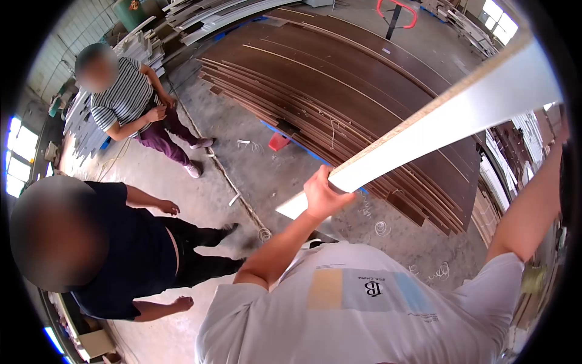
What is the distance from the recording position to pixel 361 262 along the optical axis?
0.310 m

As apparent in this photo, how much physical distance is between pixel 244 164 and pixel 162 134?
0.803m

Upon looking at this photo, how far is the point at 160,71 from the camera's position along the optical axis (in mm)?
1618

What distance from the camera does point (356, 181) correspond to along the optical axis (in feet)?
1.180

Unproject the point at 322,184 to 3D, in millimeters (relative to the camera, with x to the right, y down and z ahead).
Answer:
(71, 0, 418)

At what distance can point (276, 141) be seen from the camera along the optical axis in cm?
160.5

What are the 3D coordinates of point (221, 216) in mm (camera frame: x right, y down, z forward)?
(-619, 286, 1561)

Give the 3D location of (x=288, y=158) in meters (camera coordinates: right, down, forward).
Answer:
(-0.021, -0.230, 1.663)

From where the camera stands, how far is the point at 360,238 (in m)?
1.473

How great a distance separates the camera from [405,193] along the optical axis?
2.710ft

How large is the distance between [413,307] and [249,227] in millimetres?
1453

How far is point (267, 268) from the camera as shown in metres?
0.414

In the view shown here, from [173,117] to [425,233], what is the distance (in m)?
2.444

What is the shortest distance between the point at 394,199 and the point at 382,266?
67.3 centimetres

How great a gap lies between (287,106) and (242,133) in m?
1.001

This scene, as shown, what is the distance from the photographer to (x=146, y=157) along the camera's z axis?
168.5 cm

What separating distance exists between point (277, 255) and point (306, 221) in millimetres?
108

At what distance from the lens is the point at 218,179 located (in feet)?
5.331
